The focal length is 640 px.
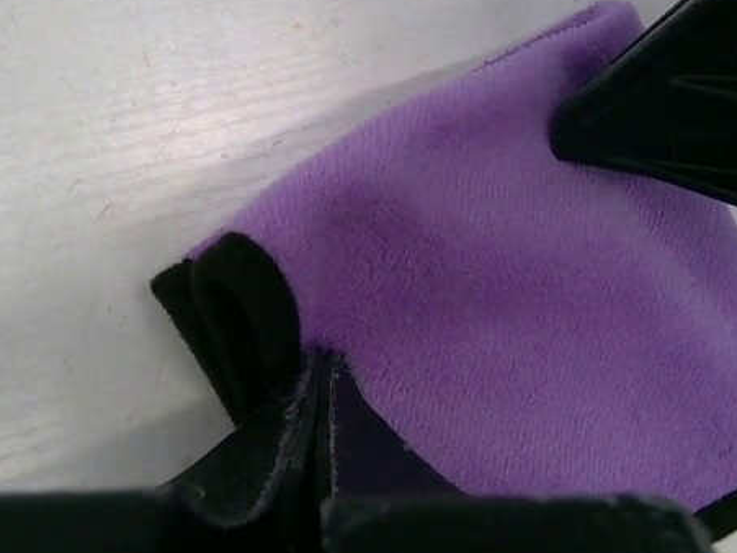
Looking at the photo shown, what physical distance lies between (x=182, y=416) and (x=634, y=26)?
159 millimetres

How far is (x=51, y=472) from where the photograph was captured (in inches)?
5.50

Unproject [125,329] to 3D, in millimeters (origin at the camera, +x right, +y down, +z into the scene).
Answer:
(-55, 12, 144)

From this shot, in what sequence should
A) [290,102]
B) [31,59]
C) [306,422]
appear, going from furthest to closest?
[290,102] > [31,59] > [306,422]

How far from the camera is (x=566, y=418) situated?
0.562 ft

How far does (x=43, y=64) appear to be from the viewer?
0.135 metres

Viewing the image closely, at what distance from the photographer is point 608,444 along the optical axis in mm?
174

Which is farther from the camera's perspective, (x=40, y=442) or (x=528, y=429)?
(x=528, y=429)

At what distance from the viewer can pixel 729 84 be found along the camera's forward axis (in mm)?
129

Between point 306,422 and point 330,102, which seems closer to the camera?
point 306,422

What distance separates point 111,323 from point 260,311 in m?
0.034

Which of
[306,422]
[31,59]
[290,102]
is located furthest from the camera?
[290,102]

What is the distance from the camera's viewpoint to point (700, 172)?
5.66 inches

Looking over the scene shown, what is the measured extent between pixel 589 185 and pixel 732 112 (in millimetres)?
45

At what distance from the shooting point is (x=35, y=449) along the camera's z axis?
138 mm

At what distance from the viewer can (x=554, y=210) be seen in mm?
169

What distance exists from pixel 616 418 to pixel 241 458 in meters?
0.124

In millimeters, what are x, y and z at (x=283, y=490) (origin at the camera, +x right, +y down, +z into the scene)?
(-10, 25, 75)

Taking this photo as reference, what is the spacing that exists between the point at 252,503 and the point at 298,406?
3.8cm

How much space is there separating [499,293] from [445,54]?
2.56 inches

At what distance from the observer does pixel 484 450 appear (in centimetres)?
16.5

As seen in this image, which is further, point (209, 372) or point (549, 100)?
point (549, 100)

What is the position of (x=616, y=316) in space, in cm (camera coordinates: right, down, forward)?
(6.8, 1.1, 17.5)
